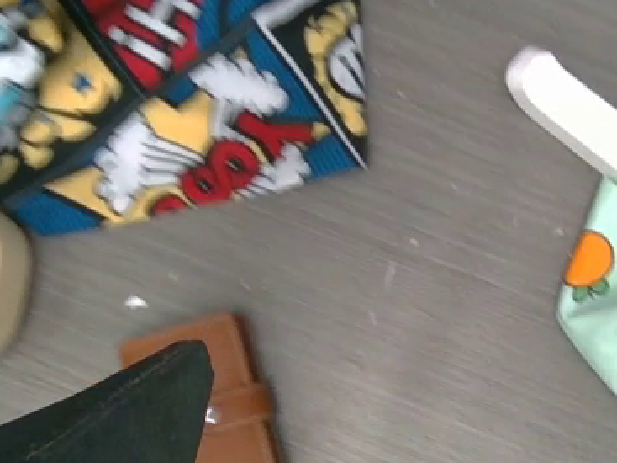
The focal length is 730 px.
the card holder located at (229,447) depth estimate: 0.406 metres
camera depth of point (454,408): 0.415 metres
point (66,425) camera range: 0.104 metres
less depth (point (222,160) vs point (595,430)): Point (595,430)
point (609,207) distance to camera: 0.406 metres
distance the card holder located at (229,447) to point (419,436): 0.108 metres
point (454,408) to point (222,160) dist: 0.204 metres
